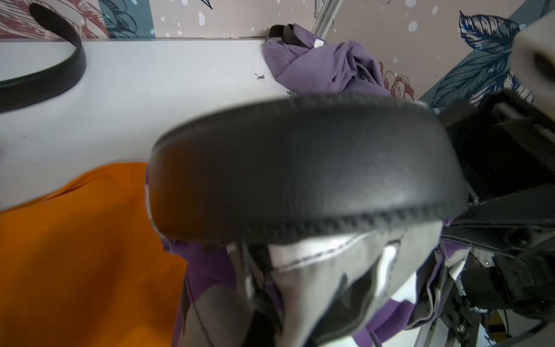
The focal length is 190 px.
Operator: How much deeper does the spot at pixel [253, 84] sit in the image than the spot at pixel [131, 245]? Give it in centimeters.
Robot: 24
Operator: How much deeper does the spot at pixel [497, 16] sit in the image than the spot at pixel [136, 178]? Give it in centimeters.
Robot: 16
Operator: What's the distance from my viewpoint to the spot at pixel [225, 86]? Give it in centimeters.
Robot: 43
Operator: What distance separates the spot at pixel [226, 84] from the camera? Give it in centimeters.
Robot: 43
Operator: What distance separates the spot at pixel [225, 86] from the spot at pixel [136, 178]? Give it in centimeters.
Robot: 26
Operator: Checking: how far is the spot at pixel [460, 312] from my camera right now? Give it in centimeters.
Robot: 35
